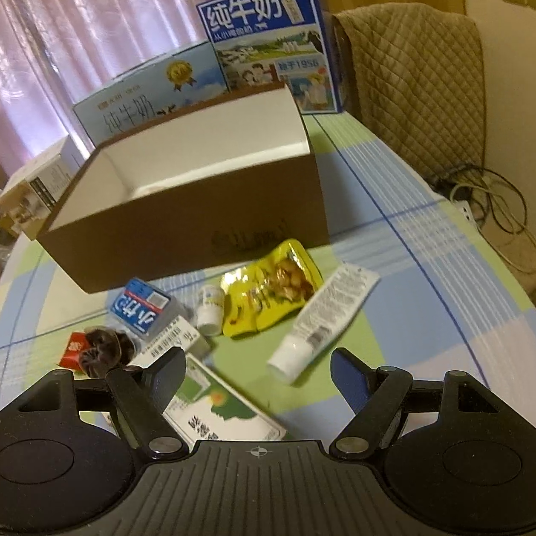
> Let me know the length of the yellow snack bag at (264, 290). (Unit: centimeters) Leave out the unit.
10.2
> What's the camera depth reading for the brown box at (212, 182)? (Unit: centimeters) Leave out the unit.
28.1
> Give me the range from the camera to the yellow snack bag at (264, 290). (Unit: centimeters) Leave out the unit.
31.4
